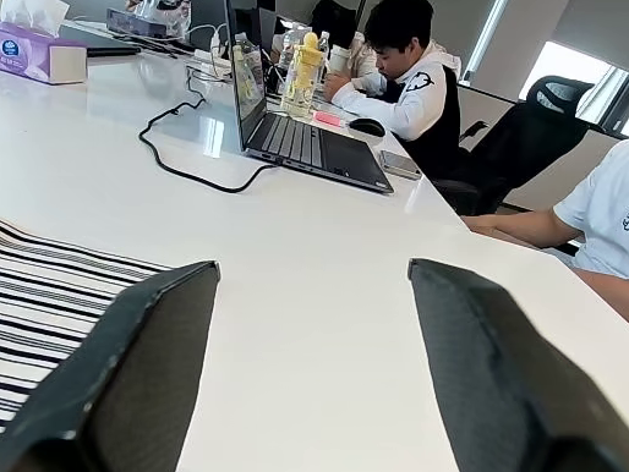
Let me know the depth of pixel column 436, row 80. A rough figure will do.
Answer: Looks like 1417 mm.
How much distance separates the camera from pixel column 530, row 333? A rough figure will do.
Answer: It's roughly 62 mm from the lens.
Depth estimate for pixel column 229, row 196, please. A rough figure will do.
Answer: Depth: 428 mm.
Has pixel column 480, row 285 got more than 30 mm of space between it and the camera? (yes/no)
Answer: Yes.
